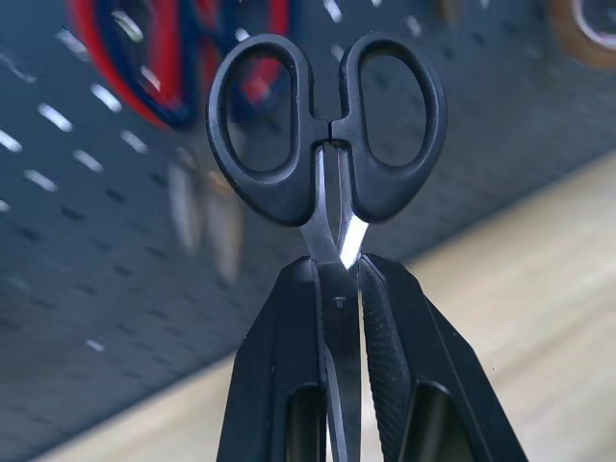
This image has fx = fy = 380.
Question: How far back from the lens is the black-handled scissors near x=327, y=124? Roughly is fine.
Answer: 0.10 m.

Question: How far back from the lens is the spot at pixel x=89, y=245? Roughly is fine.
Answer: 0.21 m.

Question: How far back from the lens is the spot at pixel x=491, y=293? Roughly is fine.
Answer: 0.30 m.

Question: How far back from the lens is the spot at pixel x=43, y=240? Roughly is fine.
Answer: 0.19 m.

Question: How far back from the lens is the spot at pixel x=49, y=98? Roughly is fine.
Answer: 0.16 m.

